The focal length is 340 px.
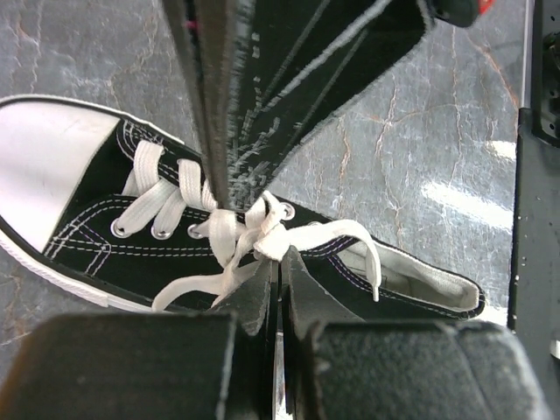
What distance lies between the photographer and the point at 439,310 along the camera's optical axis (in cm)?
17.2

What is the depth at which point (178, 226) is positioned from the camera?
0.157 metres

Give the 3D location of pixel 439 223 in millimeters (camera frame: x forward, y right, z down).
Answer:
(267, 120, 9)

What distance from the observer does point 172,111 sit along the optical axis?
0.704 feet

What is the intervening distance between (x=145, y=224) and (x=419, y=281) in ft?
0.459

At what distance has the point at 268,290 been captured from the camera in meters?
0.095

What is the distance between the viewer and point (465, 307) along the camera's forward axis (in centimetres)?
16.8

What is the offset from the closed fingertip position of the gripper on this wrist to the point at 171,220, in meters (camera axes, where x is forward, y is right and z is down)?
(0.002, -0.049, -0.015)

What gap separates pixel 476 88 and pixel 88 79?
0.320 m

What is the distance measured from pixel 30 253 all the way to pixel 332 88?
0.472 ft

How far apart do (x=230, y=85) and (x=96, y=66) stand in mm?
177

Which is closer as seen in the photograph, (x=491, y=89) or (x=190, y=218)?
(x=190, y=218)

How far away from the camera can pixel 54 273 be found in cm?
15.2

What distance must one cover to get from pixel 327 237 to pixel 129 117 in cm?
11.4

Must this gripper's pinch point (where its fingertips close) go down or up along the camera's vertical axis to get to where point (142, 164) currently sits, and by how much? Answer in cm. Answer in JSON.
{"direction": "up", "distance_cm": 3.9}

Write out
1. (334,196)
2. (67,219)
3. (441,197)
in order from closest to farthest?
(67,219) → (334,196) → (441,197)

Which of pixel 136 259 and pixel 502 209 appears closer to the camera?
pixel 136 259

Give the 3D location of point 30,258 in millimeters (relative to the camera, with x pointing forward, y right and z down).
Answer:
(148, -112, 21)

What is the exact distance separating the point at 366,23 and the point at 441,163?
0.232 metres

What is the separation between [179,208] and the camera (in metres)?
0.151

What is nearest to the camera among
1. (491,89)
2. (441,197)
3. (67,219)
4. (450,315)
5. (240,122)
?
(240,122)

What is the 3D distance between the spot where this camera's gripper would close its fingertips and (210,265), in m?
0.041

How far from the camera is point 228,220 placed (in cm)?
13.3

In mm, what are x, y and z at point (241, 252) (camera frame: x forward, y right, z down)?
(150, -19, 18)

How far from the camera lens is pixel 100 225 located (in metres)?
0.149

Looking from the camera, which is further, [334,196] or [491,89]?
[491,89]

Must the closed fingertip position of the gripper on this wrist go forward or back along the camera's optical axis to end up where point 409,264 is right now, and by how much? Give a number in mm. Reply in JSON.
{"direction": "forward", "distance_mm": 27}
